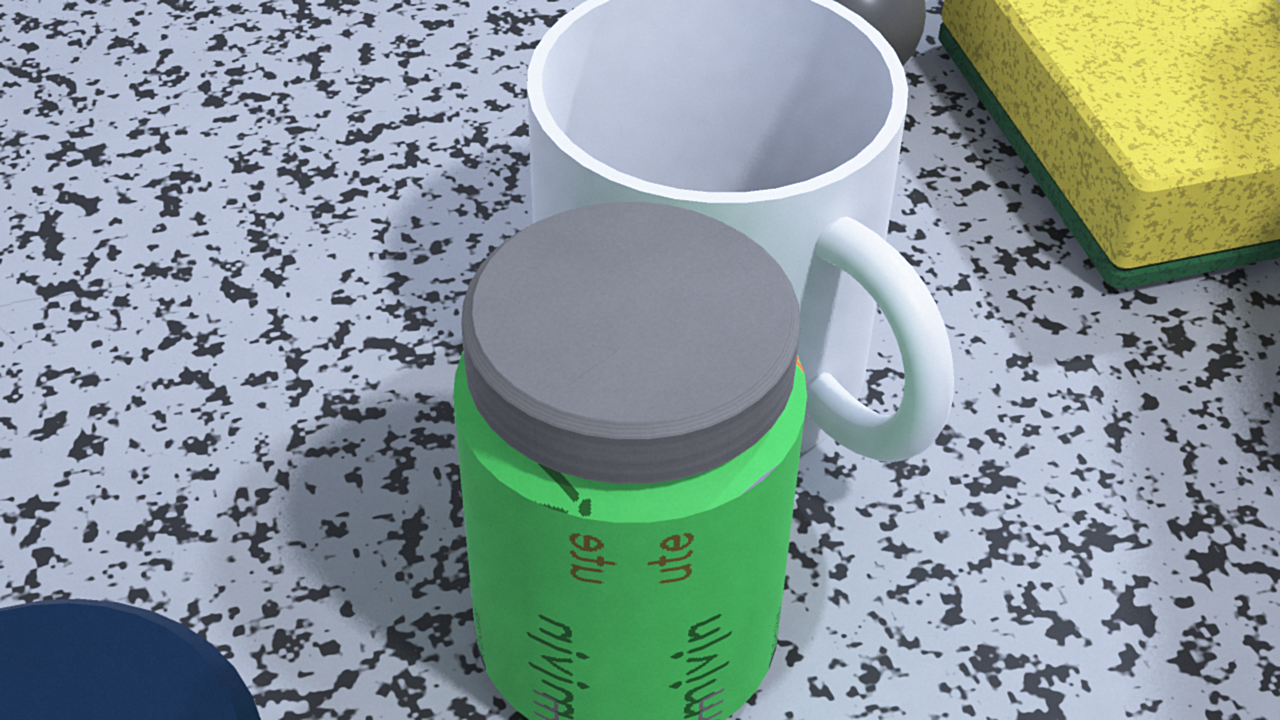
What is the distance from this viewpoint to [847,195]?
0.346 metres

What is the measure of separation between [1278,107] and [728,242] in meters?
0.196

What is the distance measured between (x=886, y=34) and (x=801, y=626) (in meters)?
0.181

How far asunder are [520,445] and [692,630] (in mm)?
52

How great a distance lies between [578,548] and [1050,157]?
0.707 ft

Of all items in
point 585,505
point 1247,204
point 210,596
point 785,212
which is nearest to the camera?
point 585,505

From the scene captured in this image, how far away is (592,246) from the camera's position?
0.997ft

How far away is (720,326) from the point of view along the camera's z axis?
0.290 m

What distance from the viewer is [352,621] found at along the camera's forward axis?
36.4 centimetres

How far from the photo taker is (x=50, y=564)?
373 mm

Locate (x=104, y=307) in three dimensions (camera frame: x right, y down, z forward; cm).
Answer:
(-13.4, -1.3, 42.9)

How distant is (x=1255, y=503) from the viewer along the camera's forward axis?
39.0 cm

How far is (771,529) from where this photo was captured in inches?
12.12

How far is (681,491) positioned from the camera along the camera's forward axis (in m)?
0.287

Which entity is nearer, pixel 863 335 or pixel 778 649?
pixel 778 649

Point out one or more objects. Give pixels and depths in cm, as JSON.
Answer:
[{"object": "jar", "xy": [628, 462], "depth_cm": 27.9}]

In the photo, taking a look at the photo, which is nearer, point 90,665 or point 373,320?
point 90,665

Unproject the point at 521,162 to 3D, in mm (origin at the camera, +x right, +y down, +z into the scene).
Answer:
(-32, -54, 471)
